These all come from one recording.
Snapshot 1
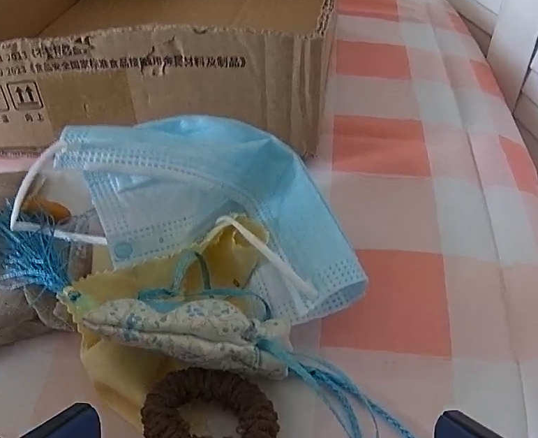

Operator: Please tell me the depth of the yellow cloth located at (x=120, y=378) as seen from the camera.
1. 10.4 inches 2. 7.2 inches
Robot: 2
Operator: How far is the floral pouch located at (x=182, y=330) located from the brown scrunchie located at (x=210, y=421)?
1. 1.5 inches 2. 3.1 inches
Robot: 1
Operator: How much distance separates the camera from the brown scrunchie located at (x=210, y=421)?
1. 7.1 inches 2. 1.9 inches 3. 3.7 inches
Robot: 1
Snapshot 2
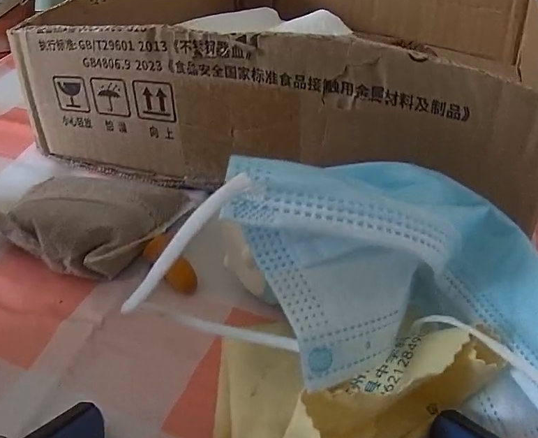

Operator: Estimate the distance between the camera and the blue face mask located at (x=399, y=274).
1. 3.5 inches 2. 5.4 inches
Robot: 2
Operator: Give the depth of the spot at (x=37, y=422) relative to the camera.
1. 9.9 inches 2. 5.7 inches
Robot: 2
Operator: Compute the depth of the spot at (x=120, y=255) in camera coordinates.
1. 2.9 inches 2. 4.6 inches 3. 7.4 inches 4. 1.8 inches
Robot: 3
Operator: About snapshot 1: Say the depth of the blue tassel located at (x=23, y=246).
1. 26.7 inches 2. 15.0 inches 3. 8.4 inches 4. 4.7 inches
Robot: 3
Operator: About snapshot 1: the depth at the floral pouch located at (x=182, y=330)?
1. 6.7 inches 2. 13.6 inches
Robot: 1
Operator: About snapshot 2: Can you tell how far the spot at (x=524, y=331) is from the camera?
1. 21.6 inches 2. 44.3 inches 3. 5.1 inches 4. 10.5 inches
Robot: 3
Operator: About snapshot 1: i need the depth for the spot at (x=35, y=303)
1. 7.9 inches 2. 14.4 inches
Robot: 1
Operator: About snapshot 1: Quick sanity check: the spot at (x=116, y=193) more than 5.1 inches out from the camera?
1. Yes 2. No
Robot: 1
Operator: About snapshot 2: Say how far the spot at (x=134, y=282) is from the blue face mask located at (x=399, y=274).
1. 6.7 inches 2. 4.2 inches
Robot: 2
